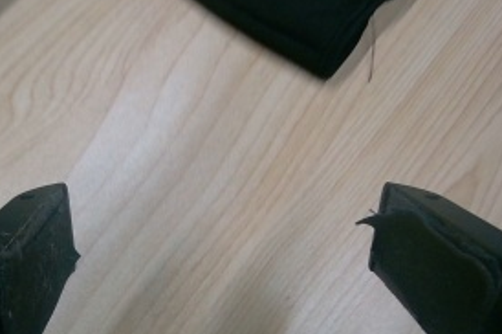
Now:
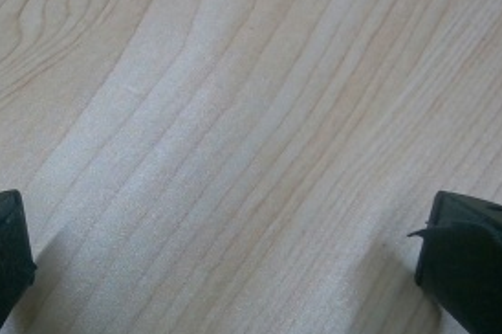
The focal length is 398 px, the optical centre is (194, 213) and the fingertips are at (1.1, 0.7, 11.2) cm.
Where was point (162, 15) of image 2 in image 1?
[129, 101]
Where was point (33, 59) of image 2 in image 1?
[23, 136]
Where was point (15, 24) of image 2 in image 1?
[8, 104]
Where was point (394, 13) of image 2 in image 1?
[313, 106]
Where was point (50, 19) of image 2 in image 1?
[37, 100]
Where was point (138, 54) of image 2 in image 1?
[108, 134]
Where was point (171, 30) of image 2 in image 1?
[135, 114]
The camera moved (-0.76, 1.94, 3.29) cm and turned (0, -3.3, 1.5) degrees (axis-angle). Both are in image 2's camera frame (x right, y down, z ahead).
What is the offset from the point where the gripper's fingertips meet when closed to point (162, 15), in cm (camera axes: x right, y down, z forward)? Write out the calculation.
Match in image 1: (129, 101)
Lens distortion: small
Corrected for the turn = (129, 101) rotated by (0, 3.3, -1.5) degrees = (149, 103)
Disparity in y = 103 − 15 = 88 px
Pixels from centre = 103 − 213 = -110 px
Depth = (focal length × move down − pixels from centre × move ahead) / disparity = (398 × 1.94 − (-110) × 3.29) / 88 = (772.12 − (-361.9)) / 88 = 1134.02 / 88 = 12.9 cm
Right of the camera = (x − centre x) × depth / focal length = (162 − 194) × 12.9 / 398 = -1.0 cm
Down from the camera = (y − centre y) × depth / focal length = (15 − 213) × 12.9 / 398 = -6.4 cm
From the fingertips = (right, down, depth) − fingertips = (-1.0, -6.4, 12.9) − (1.1, 0.7, 11.2) = (-2.1, -7.1, 1.7) cm
Between the fingers? no
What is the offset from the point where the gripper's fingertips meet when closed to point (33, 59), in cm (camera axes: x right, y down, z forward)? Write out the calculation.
Match in image 1: (23, 136)
Lens distortion: small
Corrected for the turn = (23, 136) rotated by (0, 3.3, -1.5) degrees = (48, 142)
Disparity in y = 142 − 59 = 83 px
Pixels from centre = 142 − 213 = -71 px
Depth = (focal length × move down − pixels from centre × move ahead) / disparity = (398 × 1.94 − (-71) × 3.29) / 83 = (772.12 − (-233.59)) / 83 = 1005.71 / 83 = 12.1 cm
Right of the camera = (x − centre x) × depth / focal length = (33 − 194) × 12.1 / 398 = -4.9 cm
Down from the camera = (y − centre y) × depth / focal length = (59 − 213) × 12.1 / 398 = -4.7 cm
From the fingertips = (right, down, depth) − fingertips = (-4.9, -4.7, 12.1) − (1.1, 0.7, 11.2) = (-6.0, -5.4, 0.9) cm
Between the fingers? no
